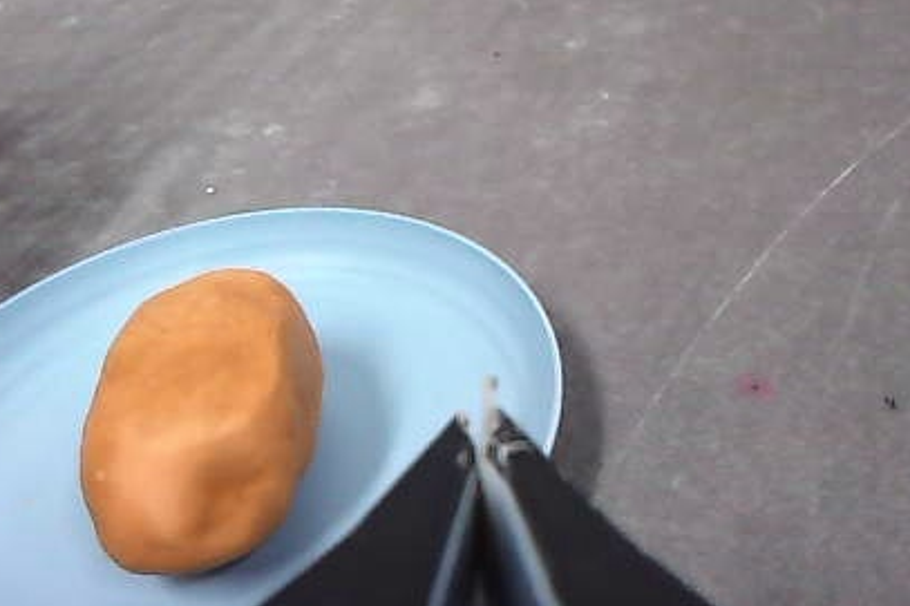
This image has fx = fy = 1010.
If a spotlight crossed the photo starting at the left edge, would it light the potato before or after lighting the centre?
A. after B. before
B
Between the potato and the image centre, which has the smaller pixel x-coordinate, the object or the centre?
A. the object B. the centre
A
